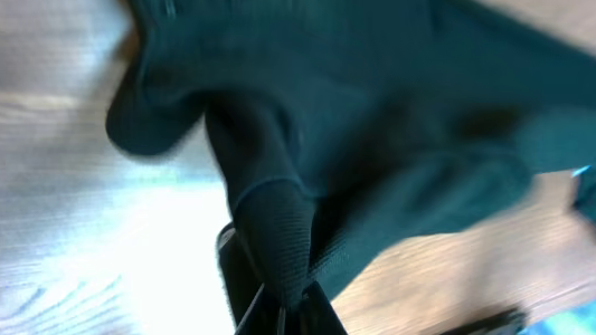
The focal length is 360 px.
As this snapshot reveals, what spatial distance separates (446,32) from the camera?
399 mm

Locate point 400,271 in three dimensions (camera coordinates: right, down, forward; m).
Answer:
(0.138, 0.141, 0.493)

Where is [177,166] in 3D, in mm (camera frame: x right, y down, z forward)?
(-106, -1, 318)

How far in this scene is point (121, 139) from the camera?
289 mm

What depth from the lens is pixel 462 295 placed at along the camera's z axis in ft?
1.879

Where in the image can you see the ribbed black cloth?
[268, 228]

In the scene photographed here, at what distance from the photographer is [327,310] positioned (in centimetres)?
7.1

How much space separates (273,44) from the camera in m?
0.318

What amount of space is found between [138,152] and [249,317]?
0.264m

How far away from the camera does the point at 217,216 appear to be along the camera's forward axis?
0.349 m

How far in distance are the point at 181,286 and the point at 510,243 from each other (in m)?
0.516

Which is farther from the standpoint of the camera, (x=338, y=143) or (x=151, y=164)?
(x=338, y=143)

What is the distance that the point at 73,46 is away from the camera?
258 millimetres

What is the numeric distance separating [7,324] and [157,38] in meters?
0.264

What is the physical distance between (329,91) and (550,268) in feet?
1.984

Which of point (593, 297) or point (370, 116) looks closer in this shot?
point (370, 116)

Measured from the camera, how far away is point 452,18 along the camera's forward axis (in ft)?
1.303

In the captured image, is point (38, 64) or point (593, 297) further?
point (593, 297)
